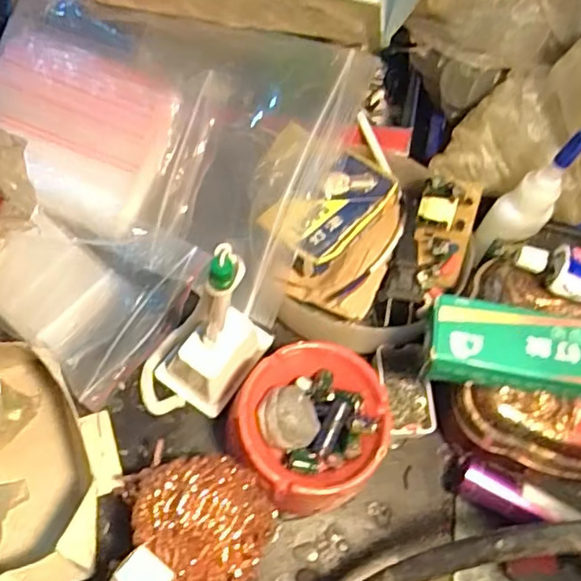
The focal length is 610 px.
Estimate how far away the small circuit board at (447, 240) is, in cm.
38.1
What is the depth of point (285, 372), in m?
0.30
